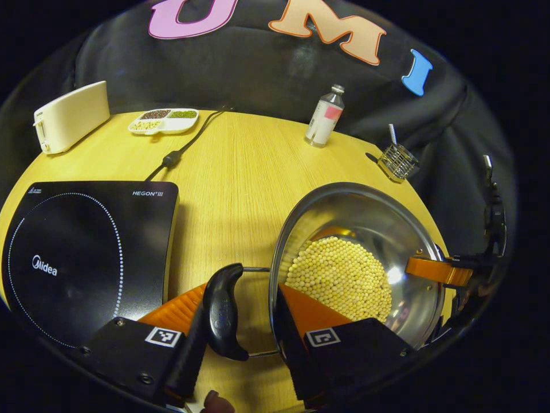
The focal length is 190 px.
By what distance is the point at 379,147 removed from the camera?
0.631 meters

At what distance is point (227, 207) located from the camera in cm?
22.7

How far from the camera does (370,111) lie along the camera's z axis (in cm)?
50.4

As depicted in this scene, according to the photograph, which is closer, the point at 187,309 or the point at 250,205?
the point at 187,309

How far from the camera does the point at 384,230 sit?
225 mm

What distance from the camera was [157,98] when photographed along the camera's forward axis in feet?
1.238

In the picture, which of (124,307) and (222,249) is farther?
(222,249)

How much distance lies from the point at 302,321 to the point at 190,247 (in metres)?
0.143

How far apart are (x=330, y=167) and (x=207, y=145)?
25.7cm

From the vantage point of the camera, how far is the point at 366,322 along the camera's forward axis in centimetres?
6.8

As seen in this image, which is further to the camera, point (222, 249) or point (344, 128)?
point (344, 128)

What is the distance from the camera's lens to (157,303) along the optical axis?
8.6 cm

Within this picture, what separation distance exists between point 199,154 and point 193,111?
0.662 feet

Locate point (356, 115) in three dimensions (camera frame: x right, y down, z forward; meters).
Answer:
(0.297, -0.353, 0.517)

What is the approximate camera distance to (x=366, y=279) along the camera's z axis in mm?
200

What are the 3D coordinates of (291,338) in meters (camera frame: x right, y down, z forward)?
(0.012, 0.074, 0.070)

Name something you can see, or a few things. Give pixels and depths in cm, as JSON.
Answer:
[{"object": "black induction cooktop", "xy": [90, 252], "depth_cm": 8.5}, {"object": "yellow table", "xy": [233, 172], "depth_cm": 27.8}]

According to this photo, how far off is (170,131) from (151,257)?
1.027 ft
